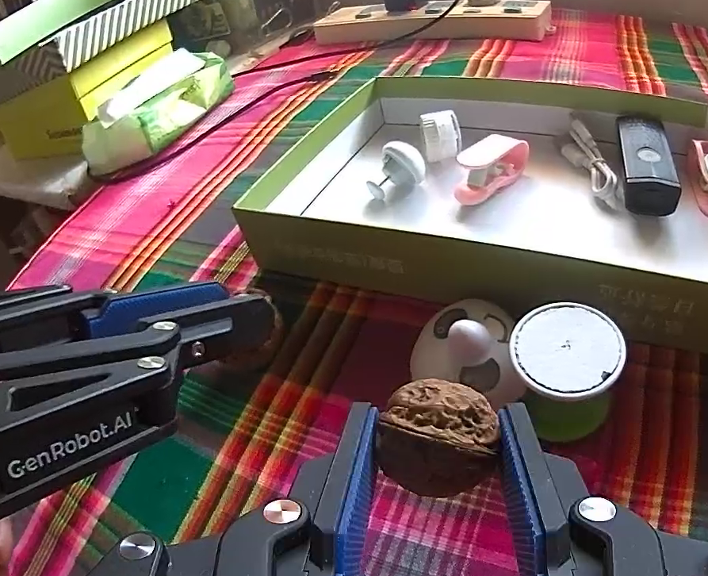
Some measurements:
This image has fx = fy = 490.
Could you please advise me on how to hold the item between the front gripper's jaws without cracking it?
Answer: Grip it gently but firmly.
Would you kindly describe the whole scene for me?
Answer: Two black grippers with blue pads work over a table covered with a colorful plaid cloth, and the nearer one is holding a walnut. Behind it is a shallow open green box with a white interior, containing a pink clip, a bundled white cable, a black device and some small white items. A power strip and some stacked boxes sit farther back.
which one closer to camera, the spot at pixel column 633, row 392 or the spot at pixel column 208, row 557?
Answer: The spot at pixel column 208, row 557.
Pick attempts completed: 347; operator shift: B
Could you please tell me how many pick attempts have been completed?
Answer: 347 pick attempts have been completed.
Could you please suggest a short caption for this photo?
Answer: Gripper holding a walnut over plaid cloth
